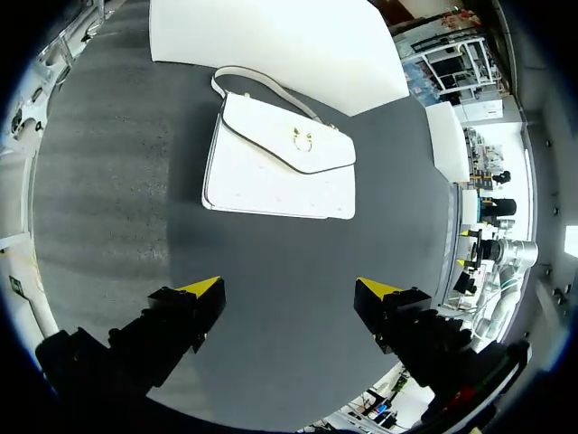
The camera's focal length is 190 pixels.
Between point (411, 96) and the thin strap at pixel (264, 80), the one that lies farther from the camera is point (411, 96).
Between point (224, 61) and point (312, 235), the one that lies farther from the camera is point (312, 235).
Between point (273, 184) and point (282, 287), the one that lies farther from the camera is point (282, 287).
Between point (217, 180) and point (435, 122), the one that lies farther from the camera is point (435, 122).
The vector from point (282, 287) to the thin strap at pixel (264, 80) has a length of thirty-three centimetres.
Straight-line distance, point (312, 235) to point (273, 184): fourteen centimetres.
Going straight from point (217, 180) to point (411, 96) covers eighty-four centimetres.
